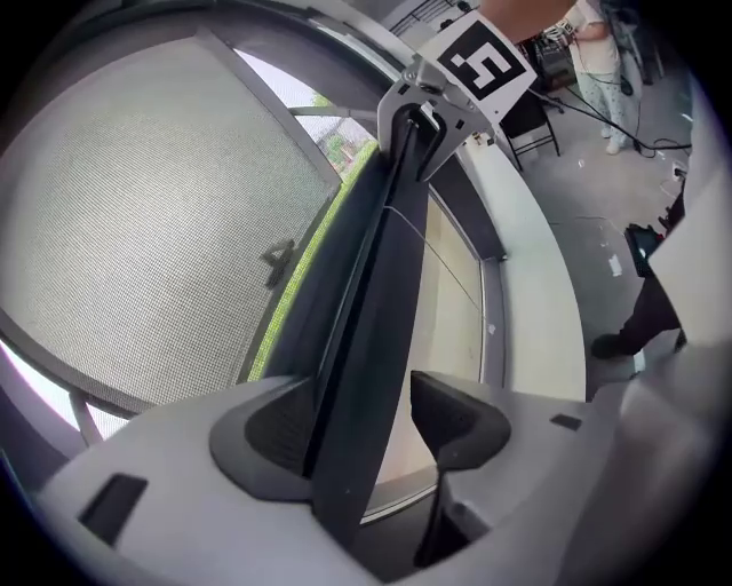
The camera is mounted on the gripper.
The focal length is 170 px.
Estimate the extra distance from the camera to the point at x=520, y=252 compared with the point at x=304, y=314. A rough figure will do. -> about 533 mm
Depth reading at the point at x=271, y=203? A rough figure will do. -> about 397 mm
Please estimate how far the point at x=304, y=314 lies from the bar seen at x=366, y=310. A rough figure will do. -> about 45 mm
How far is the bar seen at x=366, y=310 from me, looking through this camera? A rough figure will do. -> about 124 mm
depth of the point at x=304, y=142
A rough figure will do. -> about 436 mm
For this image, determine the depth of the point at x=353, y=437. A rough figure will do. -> about 97 mm
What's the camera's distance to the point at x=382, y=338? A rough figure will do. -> about 138 mm
